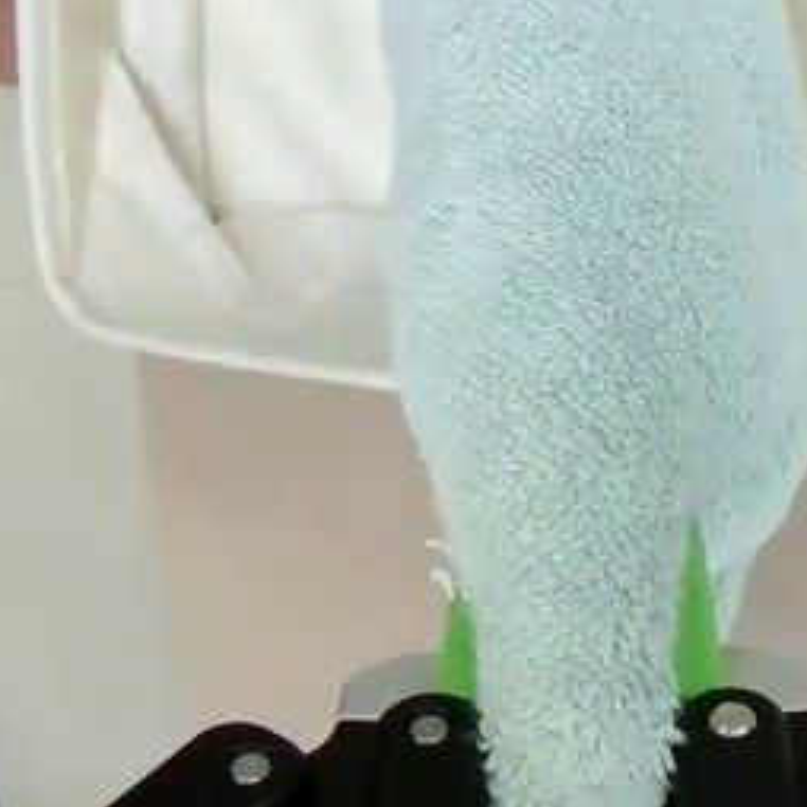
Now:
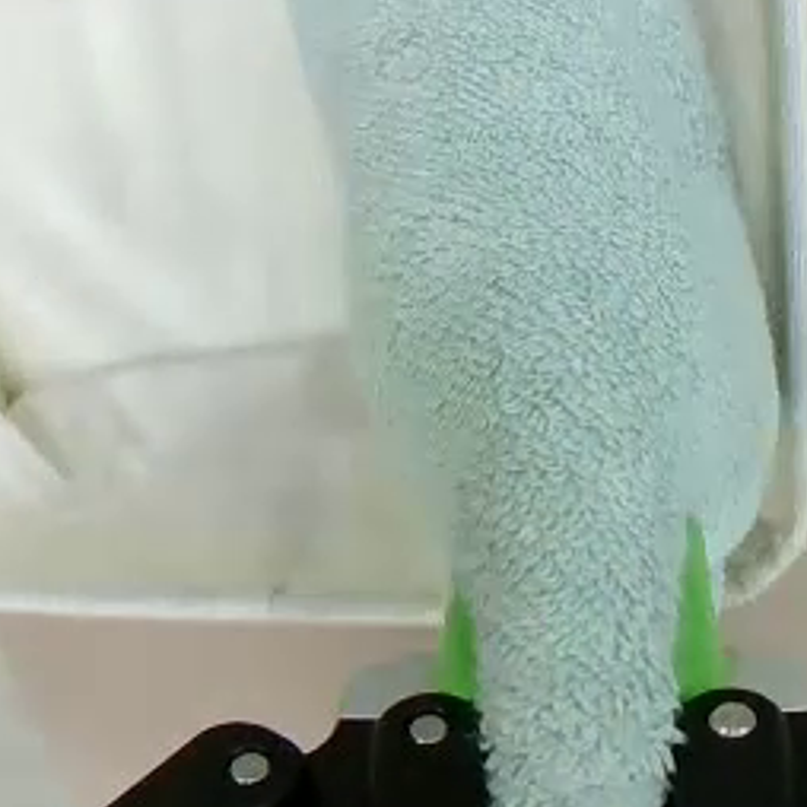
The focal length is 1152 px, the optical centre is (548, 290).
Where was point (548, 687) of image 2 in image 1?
moved
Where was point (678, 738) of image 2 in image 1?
on the gripper
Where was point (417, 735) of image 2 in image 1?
on the gripper
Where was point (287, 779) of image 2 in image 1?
on the gripper
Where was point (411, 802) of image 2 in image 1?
on the gripper
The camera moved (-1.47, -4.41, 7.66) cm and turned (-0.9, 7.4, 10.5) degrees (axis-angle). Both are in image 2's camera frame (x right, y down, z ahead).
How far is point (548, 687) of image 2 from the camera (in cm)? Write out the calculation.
Match in image 1: it moved, so can't triangulate
Depth by eye ~ 10.9 cm
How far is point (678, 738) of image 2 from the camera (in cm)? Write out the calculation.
Match in image 1: it moves with the camera, so can't triangulate
Depth by eye ~ 10.7 cm
